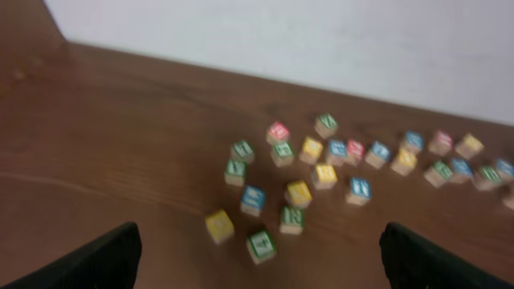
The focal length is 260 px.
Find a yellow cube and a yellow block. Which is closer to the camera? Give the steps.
Yellow cube: pixel (218, 223), depth ~ 37.3 cm
Yellow block: pixel (313, 147), depth ~ 47.3 cm
Depths: 37.3 < 47.3
Closer: yellow cube
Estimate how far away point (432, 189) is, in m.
0.486
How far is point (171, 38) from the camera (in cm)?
57.8
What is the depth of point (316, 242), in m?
0.403
